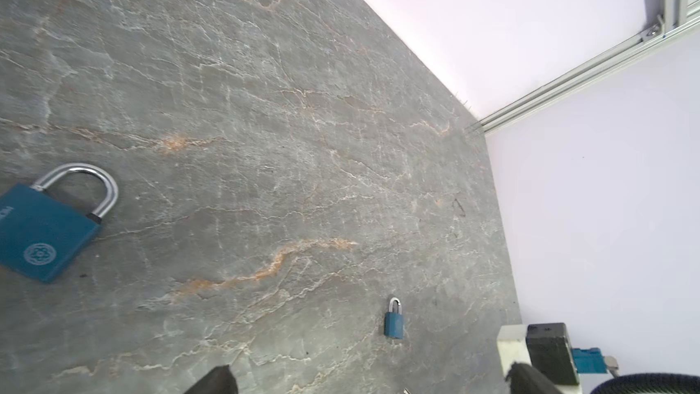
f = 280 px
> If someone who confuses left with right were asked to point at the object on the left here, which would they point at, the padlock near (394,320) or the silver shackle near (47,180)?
The padlock.
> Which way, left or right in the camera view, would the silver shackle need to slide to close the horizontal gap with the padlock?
Right.
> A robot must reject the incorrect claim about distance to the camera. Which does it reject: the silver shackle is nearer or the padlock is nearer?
The padlock is nearer.
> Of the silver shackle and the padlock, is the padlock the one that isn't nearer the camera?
Yes.
